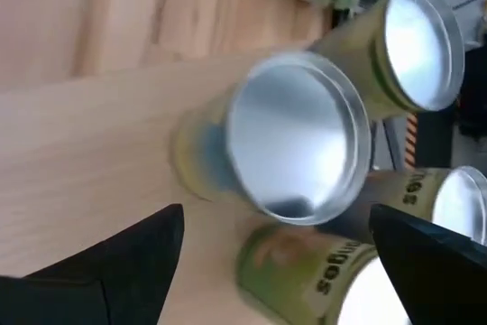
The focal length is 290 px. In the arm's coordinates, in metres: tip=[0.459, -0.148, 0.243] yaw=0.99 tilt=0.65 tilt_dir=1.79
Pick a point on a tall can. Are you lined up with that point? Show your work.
Tall can: pixel (445, 195)
Where the gripper would land if lowered straight down: (199, 204)
Error right in the picture ≈ 0.110 m
Error up in the picture ≈ 0.006 m
Picture right, in the arm's axes = (cos(yaw), sin(yaw)) = (cos(0.99), sin(0.99)) = (0.549, 0.836)
Picture up, in the arm's axes = (-sin(yaw), cos(yaw)) = (-0.836, 0.549)
Move = error right × picture right + error up × picture up = 0.110 × (0.549, 0.836) + 0.006 × (-0.836, 0.549) = (0.055, 0.095) m
Target = tip + move = (0.459, -0.148) + (0.055, 0.095) = (0.514, -0.053) m
Distance to move = √(0.055² + 0.095²) = 0.110 m
Lined up (within 0.02 m)? 0.110 ≥ 0.02, so no
